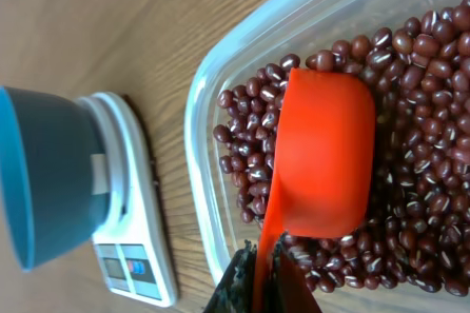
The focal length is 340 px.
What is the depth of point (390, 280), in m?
0.129
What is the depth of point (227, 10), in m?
0.233
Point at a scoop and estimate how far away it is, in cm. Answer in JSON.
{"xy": [317, 206], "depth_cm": 9.9}
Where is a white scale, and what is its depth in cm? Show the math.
Pixel: (130, 240)
Endpoints: (98, 93), (142, 301)
Apparent span = sqrt((142 - 98)^2 + (301 - 93)^2) = 213 px
Real span ≈ 21.5 cm
Distance from the camera = focal length * real span / apparent span = 340 * 21.5 / 213 = 34.3 cm
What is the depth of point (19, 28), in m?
0.619
